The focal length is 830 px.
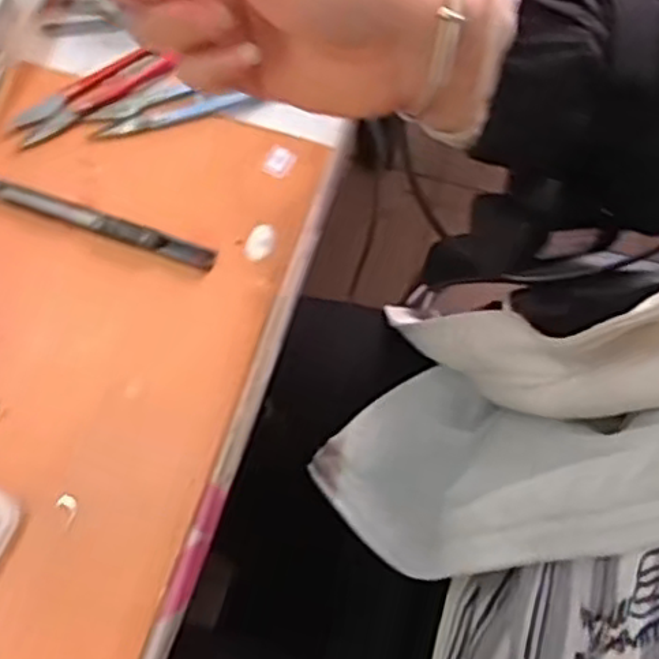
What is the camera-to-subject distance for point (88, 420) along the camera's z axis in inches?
16.24

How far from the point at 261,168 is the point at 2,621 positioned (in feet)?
0.82

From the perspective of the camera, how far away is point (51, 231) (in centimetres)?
43.9

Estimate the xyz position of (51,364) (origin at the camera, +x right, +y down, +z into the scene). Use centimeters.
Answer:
(-13.7, 1.7, 42.2)

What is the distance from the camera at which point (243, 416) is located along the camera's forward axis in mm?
413

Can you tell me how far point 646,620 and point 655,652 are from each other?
10mm

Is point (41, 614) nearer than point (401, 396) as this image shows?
Yes

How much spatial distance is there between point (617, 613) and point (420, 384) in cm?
22.8

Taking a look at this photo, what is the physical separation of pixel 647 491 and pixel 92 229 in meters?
0.30

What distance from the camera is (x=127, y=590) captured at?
394mm

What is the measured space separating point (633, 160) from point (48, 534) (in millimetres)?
308

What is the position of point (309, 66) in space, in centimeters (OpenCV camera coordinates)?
(-0.8, -9.8, 30.5)

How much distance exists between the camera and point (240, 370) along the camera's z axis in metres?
0.42

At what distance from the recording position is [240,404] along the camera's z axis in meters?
0.41

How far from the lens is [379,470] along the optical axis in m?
0.48

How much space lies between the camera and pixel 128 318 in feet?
1.39

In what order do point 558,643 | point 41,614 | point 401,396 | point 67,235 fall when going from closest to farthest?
point 558,643 < point 41,614 < point 67,235 < point 401,396

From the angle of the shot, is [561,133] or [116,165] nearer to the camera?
[561,133]

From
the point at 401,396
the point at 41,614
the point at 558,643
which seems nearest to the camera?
the point at 558,643

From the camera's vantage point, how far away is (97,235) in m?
0.44

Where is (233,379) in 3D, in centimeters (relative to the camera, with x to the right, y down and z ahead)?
(-4.7, 2.5, 41.7)

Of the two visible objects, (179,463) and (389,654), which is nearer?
(179,463)

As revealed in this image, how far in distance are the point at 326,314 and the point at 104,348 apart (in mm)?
189
